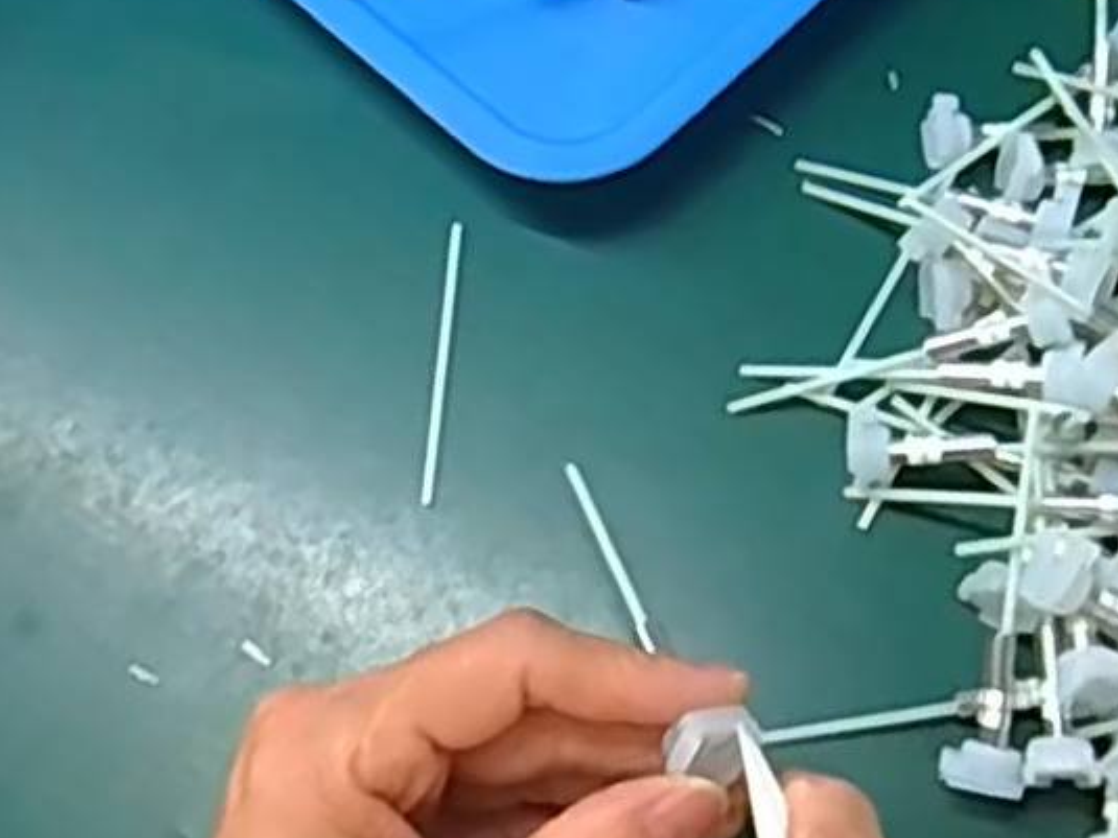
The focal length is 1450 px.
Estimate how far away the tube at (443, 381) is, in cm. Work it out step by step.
Endpoints: (457, 220), (426, 508)
Physical span ~ 7.6 cm
Span in the image = sqrt((457 - 426)**2 + (508 - 220)**2) = 290 px
Depth = focal length * physical span / span in the image = 1450 * 7.6 / 290 = 38.0 cm
